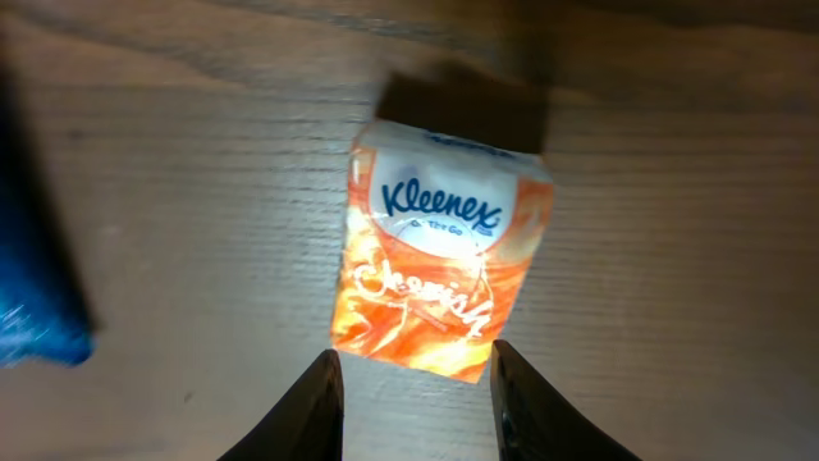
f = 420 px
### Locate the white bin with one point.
I'd need a view that shows the white bin, and this one doesn't.

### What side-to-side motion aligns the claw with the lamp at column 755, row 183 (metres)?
I'd need a view that shows the lamp, and this one doesn't.

